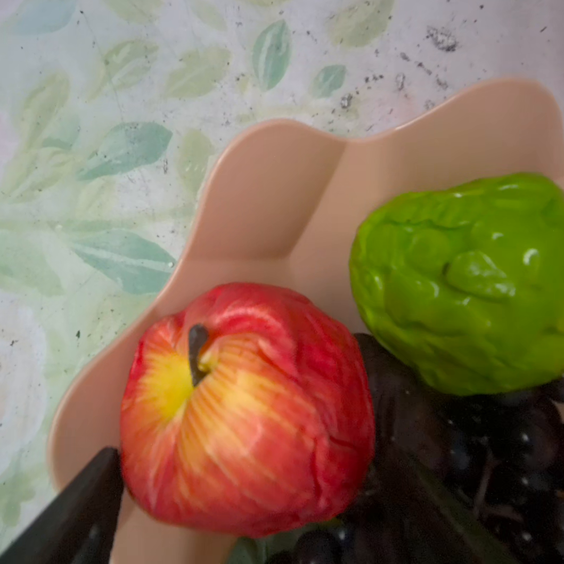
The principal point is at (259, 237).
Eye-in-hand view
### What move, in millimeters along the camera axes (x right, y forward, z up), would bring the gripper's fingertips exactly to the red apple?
0, -18, 21

